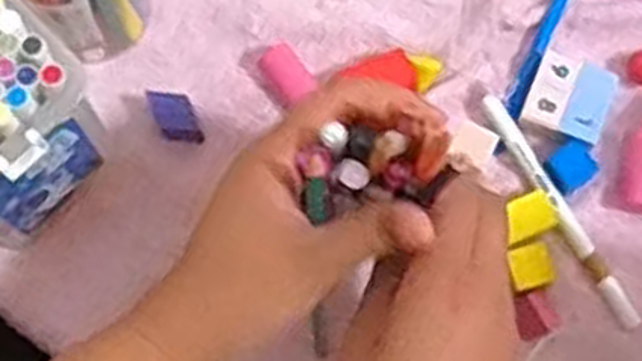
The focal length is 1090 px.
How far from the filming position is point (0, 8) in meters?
0.444

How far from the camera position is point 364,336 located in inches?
16.77

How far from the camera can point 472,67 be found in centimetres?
57.3

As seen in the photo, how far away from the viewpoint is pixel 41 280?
0.553m

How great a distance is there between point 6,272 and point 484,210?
251 millimetres

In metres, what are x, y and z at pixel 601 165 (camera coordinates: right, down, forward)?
(0.145, -0.008, 0.563)

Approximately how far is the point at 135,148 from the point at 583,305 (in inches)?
9.42

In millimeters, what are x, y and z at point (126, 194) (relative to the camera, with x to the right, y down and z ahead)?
(-99, 7, 560)

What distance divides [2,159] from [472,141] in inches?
8.60

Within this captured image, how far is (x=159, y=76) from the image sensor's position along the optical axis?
22.74 inches

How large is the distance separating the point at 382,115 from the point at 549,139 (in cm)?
15.5

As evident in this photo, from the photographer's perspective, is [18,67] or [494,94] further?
[494,94]

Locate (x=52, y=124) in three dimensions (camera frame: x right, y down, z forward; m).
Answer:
(-0.112, -0.023, 0.456)

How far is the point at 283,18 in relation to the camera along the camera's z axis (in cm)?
57.8

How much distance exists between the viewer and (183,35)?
1.909 feet

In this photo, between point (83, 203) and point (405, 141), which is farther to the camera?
point (83, 203)

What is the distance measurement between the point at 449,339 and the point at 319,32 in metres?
0.223

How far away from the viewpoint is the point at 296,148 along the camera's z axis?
0.431 meters

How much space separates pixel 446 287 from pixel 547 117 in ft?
0.567

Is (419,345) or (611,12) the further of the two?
(611,12)

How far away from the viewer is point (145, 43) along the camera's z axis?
1.900 ft
